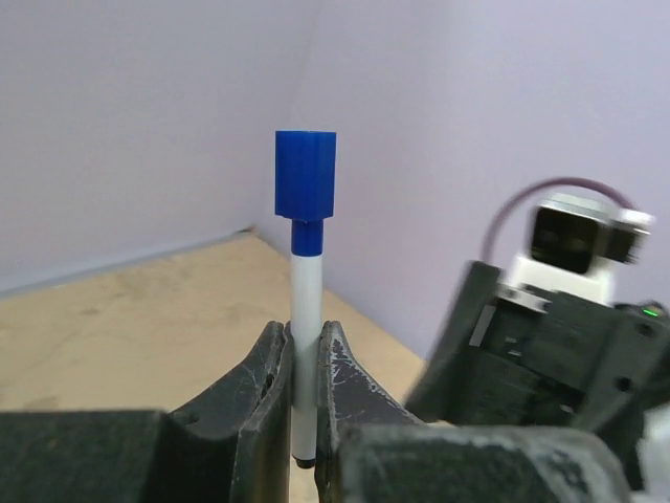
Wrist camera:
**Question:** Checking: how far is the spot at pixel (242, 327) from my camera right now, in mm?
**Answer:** approximately 708mm

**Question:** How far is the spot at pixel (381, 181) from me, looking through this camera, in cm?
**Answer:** approximately 82.4cm

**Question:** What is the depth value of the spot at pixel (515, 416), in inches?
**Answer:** approximately 9.8in

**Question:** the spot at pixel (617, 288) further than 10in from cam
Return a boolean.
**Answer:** true

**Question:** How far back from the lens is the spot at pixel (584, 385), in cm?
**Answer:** approximately 23.9cm

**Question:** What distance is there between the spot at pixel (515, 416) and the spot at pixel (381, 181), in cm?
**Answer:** approximately 61.5cm

